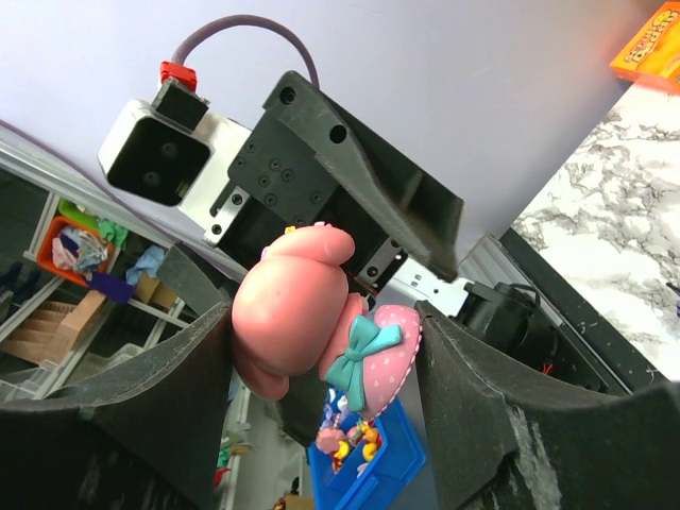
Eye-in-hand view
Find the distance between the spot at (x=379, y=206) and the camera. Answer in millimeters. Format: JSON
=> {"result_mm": 149}
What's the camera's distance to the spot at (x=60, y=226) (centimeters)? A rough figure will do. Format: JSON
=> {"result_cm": 201}
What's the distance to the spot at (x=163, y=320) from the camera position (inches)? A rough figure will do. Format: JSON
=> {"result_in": 97}
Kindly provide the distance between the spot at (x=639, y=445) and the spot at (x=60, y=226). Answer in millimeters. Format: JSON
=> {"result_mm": 2427}
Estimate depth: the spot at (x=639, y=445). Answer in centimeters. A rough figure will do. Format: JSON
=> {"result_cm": 4}
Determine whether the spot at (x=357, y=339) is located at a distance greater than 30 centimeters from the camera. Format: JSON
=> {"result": false}
